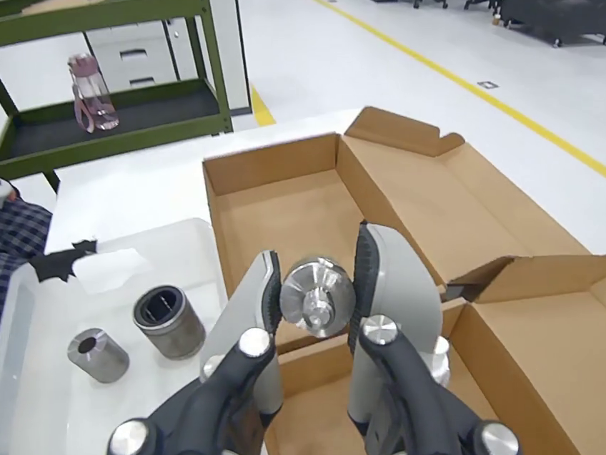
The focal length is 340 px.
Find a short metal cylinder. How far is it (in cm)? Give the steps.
Pixel: (100, 353)
Opposite edges: (76, 335), (120, 377)
Size in pixels = √((120 − 76)² + (377 − 335)²) = 61 px
Actual size ≈ 6.1 cm
Depth = focal length × actual size / size in pixels = 340 × 6.1 / 61 = 34.0 cm
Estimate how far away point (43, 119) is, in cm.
108.7
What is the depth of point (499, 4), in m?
3.565
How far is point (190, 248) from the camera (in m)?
0.390
